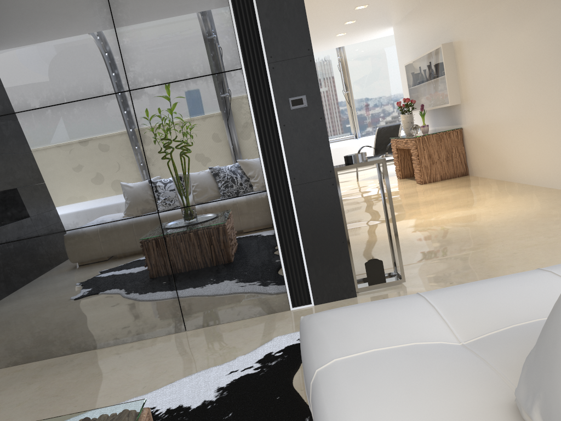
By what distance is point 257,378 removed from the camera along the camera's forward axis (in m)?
2.37

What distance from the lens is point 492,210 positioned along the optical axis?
4.94 metres

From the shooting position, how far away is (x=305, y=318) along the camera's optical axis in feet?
5.93

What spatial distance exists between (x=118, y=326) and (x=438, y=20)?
6781 millimetres

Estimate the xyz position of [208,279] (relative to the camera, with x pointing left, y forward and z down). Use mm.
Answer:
(472, 3185, 454)

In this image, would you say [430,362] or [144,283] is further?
[144,283]

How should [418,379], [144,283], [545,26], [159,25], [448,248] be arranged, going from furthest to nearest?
1. [545,26]
2. [448,248]
3. [144,283]
4. [159,25]
5. [418,379]

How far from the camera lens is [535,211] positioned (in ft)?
14.9

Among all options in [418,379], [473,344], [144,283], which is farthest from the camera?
[144,283]

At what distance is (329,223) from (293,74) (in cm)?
97

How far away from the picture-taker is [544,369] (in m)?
0.80

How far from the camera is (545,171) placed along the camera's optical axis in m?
5.51

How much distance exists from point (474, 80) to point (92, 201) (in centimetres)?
567

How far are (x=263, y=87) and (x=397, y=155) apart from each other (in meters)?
6.03

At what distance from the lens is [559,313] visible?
2.68ft

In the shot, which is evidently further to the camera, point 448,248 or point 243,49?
point 448,248

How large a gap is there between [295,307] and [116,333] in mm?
1197

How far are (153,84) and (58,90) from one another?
576mm

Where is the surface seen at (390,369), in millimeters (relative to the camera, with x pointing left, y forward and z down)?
(-286, 1267, 414)

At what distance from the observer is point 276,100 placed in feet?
9.99

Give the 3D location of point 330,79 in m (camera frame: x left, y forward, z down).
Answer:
(-1.28, 12.58, -3.40)

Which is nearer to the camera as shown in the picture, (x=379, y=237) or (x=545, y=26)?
(x=379, y=237)

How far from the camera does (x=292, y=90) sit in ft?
9.97
